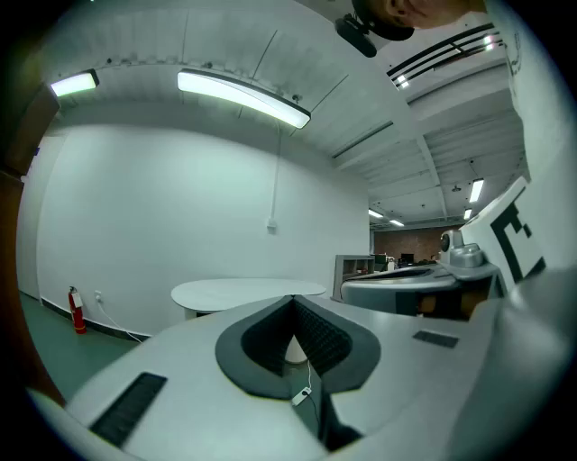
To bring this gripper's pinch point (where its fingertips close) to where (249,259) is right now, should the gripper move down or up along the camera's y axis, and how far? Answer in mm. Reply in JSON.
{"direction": "down", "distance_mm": 240}

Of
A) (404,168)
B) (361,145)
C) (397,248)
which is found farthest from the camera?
(397,248)

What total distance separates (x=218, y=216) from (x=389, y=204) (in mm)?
4285

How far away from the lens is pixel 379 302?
94 millimetres

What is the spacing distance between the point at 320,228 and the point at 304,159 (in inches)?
37.10

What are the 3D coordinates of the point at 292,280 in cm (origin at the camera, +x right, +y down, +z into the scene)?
(3.8, 51.8, 133.4)

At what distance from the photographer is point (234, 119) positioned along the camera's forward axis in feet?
4.239

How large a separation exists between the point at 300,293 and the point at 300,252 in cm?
62.7

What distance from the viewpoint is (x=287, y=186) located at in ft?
5.063

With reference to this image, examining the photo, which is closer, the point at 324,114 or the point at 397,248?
the point at 324,114

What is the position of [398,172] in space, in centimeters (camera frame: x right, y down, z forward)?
(200.8, -105.7, 200.5)

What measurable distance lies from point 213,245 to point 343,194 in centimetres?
190.4

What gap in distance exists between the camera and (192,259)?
3.402ft

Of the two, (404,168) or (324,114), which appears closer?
(324,114)

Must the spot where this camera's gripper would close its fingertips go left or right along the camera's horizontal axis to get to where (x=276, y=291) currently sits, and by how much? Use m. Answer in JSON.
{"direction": "left", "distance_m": 0.102}

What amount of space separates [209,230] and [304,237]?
1.011m

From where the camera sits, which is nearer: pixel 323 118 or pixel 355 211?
pixel 323 118

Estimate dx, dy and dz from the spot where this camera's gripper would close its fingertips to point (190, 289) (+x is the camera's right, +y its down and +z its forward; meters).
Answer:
(-0.649, 0.339, 0.627)

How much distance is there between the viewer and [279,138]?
1.553 m

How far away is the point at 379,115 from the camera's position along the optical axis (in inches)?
42.18

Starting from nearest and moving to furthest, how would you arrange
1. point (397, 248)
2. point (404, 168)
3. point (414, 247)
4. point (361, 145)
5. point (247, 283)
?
point (247, 283) → point (361, 145) → point (404, 168) → point (414, 247) → point (397, 248)

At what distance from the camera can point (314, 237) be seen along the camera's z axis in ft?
5.452

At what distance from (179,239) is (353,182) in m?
2.573

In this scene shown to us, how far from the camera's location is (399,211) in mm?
3753

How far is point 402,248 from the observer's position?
15.562 feet

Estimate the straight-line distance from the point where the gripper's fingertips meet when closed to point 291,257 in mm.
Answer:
1403

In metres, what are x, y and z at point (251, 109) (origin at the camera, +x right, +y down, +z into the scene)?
(-0.420, -1.378, 1.229)
